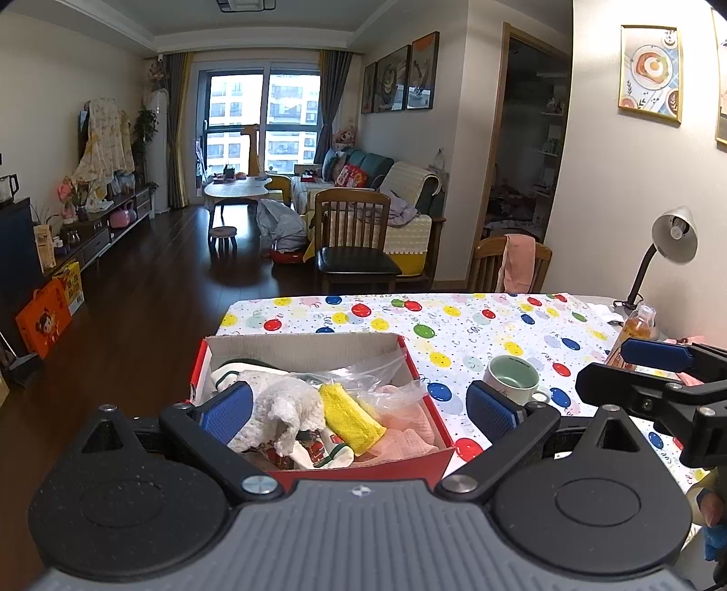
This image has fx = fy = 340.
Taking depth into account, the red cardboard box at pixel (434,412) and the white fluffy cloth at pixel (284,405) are 6.8 inches apart.
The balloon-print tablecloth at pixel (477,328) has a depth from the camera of 28.2 inches.
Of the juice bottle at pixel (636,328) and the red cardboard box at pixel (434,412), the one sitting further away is the juice bottle.
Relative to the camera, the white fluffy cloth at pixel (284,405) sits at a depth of 10.2 inches.
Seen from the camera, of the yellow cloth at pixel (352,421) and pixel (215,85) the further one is pixel (215,85).
